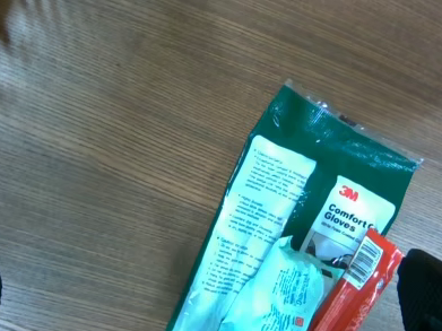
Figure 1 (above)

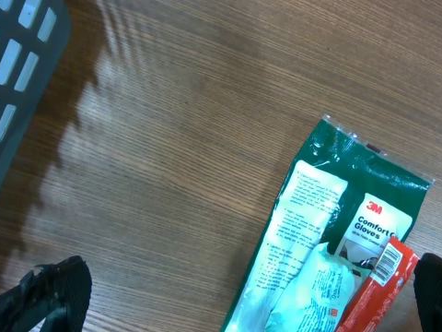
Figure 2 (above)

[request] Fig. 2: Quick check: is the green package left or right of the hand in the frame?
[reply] Right.
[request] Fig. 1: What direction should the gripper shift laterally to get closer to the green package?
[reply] Right.
